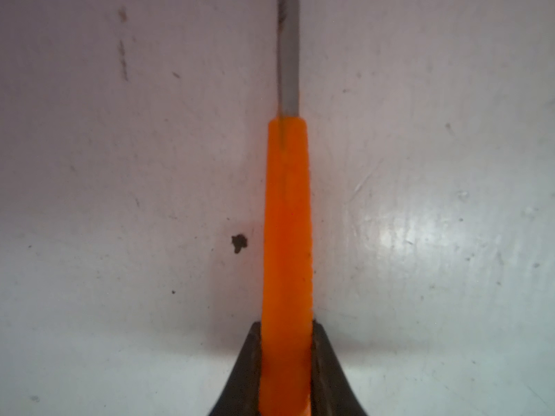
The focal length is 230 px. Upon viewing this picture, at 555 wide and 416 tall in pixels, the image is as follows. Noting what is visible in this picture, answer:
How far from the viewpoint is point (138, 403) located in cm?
12.0

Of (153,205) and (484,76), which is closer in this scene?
(484,76)

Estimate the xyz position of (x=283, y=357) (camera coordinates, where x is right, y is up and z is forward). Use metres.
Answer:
(0.002, -0.045, 0.076)

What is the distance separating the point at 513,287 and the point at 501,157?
0.045 metres

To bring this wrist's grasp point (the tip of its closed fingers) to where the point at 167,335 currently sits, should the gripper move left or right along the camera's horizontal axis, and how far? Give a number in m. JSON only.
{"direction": "left", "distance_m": 0.050}

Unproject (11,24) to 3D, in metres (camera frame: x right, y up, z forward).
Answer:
(-0.080, 0.052, 0.071)

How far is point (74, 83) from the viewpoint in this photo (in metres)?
0.075

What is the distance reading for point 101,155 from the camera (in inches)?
3.20

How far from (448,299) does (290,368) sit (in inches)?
2.43

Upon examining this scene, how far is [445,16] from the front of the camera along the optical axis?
0.194 ft

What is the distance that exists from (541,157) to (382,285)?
0.196 ft

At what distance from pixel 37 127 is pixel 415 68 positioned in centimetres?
12.2

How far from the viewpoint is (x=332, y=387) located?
63 mm

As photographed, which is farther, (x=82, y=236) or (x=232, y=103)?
(x=82, y=236)

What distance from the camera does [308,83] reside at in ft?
0.223

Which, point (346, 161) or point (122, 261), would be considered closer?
point (346, 161)

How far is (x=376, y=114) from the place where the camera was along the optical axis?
6.8cm

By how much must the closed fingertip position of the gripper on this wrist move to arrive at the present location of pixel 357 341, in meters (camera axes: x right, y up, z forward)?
(0.031, -0.002, 0.000)

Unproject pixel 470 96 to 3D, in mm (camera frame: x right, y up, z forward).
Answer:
(55, 30, 64)

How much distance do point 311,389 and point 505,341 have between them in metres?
0.077

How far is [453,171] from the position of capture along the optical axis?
7.1cm

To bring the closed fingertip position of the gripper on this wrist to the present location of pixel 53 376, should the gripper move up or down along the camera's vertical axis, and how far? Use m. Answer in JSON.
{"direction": "down", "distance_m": 0.029}

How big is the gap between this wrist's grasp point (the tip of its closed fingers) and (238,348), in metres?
0.022

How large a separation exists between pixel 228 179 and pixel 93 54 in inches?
2.10

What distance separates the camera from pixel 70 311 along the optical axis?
104mm
